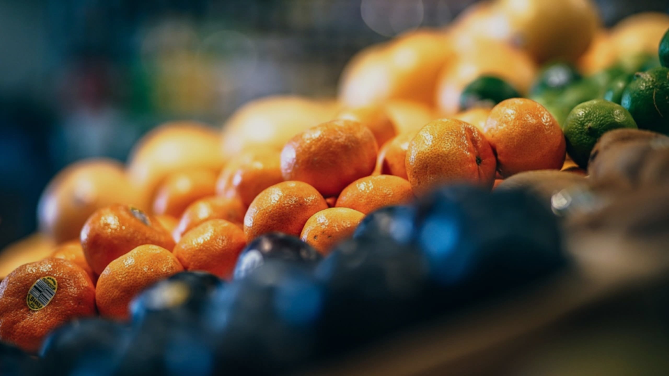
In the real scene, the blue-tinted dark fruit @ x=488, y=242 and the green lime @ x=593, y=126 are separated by 201 mm, point to point.
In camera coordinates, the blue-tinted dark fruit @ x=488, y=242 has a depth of 397 mm.
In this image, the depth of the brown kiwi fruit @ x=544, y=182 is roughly 500 mm.
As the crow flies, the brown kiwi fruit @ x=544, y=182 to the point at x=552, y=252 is 108 mm.
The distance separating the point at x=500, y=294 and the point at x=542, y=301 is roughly 21 mm.
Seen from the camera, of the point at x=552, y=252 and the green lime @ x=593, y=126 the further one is the green lime @ x=593, y=126.
